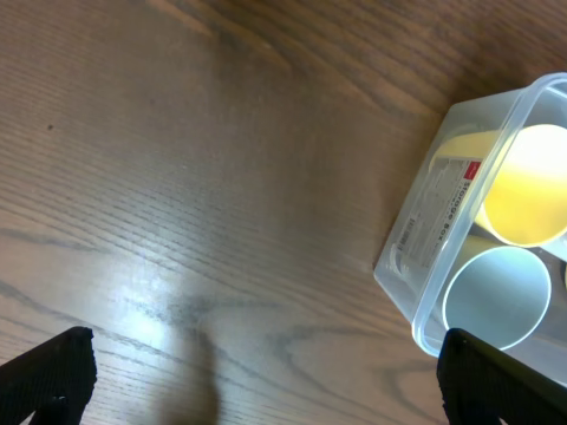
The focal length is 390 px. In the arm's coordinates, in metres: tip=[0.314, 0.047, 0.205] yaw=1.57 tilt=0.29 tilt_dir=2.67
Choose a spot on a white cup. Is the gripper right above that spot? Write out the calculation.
White cup: pixel (496, 295)
Where the gripper would land: (222, 203)
Error right in the picture ≈ 0.198 m
Error up in the picture ≈ -0.059 m
Picture right, in the arm's axes = (cos(yaw), sin(yaw)) = (cos(1.57), sin(1.57)) = (0.001, 1.000)
Picture up, in the arm's axes = (-sin(yaw), cos(yaw)) = (-1.000, 0.001)
Move = error right × picture right + error up × picture up = 0.198 × (0.001, 1.000) + (-0.059) × (-1.000, 0.001) = (0.059, 0.198) m
New position = tip + move = (0.314, 0.047) + (0.059, 0.198) = (0.373, 0.245) m
Distance to move = √(0.059² + 0.198²) = 0.207 m
Lined up (within 0.02 m)? 0.207 ≥ 0.02, so no
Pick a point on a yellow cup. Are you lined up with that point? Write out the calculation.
Yellow cup: pixel (538, 195)
Where the gripper would land: (222, 203)
Error right in the picture ≈ 0.207 m
Error up in the picture ≈ 0.017 m
Picture right, in the arm's axes = (cos(yaw), sin(yaw)) = (cos(1.57), sin(1.57)) = (0.001, 1.000)
Picture up, in the arm's axes = (-sin(yaw), cos(yaw)) = (-1.000, 0.001)
Move = error right × picture right + error up × picture up = 0.207 × (0.001, 1.000) + 0.017 × (-1.000, 0.001) = (-0.017, 0.207) m
New position = tip + move = (0.314, 0.047) + (-0.017, 0.207) = (0.297, 0.254) m
Distance to move = √((-0.017)² + 0.207²) = 0.208 m
Lined up (within 0.02 m)? 0.208 ≥ 0.02, so no
